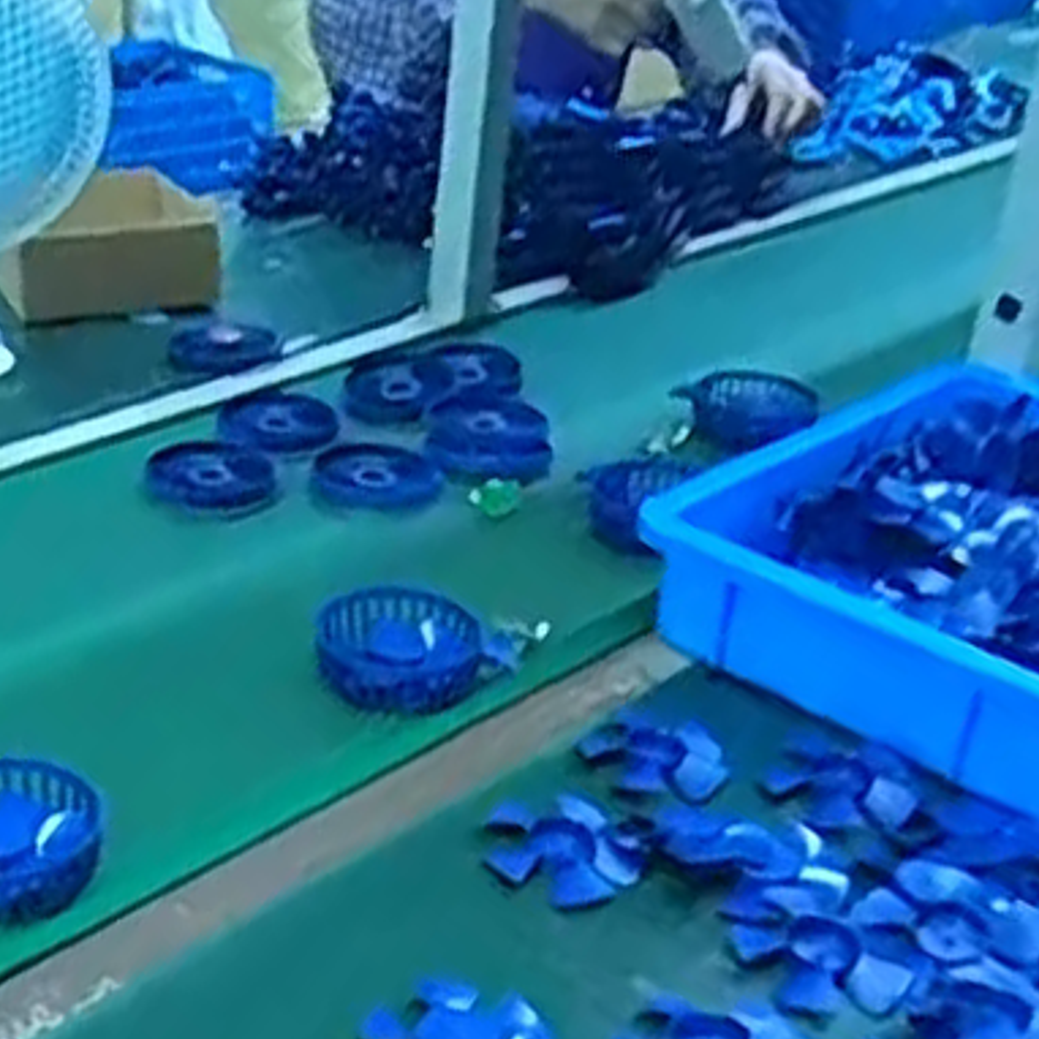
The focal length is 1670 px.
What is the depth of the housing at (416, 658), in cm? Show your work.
Edges: (313, 632), (519, 656)
Actual size ~ 11.1 cm
Size in pixels = sqrt((519 - 313)**2 + (656 - 632)**2) = 207 px
Depth = focal length * actual size / size in pixels = 1670 * 11.1 / 207 = 89.6 cm
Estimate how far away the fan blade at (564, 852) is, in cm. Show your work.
Edges: (483, 857), (645, 857)
Actual size ~ 7.5 cm
Size in pixels = 645 - 483 = 162 px
Depth = focal length * actual size / size in pixels = 1670 * 7.5 / 162 = 77.3 cm
